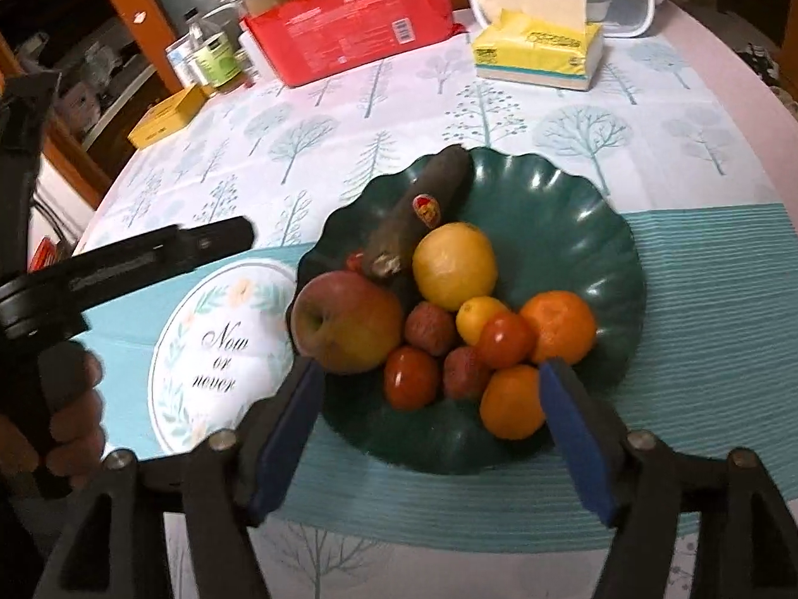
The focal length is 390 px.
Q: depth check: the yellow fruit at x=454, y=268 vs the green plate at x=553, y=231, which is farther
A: The green plate
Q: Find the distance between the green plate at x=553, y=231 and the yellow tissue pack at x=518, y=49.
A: 0.228 m
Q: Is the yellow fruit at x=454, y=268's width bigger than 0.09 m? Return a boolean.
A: False
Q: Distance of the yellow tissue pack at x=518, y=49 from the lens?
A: 0.365 m
